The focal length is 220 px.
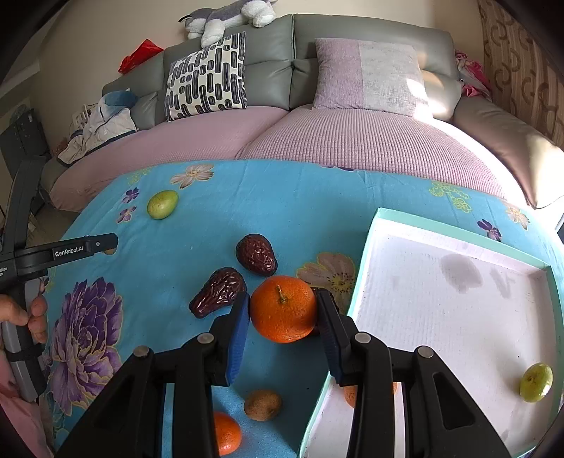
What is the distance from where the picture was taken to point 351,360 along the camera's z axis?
0.070 m

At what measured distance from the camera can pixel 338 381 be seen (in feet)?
0.220

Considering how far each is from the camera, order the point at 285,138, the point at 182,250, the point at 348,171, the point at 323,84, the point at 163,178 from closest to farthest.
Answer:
1. the point at 182,250
2. the point at 348,171
3. the point at 163,178
4. the point at 285,138
5. the point at 323,84

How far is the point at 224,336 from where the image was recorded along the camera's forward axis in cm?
8.1

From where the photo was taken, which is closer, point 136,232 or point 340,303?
point 340,303

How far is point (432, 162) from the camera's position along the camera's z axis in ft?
1.071

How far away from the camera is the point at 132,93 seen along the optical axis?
85.5 centimetres

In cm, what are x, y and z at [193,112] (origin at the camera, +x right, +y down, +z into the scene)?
(-35.0, -52.0, 70.3)

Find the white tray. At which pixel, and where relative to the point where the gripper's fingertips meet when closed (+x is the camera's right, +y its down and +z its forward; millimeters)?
(441, 317), offset (140, 30, 14)

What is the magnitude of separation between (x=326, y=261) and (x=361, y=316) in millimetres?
67

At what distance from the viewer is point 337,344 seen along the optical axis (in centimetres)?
7.6

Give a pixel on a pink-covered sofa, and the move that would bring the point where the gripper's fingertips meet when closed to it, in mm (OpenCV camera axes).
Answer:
(317, 141), offset (74, -242, 273)

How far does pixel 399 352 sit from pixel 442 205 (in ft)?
0.867

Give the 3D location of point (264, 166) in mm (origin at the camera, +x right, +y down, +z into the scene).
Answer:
(-26, -125, 338)

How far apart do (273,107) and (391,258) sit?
0.829m

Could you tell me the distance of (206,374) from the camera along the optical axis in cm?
6.2

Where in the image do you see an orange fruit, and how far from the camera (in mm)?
[351, 395], 103 mm

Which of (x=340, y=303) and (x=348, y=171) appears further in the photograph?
(x=348, y=171)

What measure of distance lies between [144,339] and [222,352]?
0.147 m

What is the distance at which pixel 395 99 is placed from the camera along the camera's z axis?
1.608ft
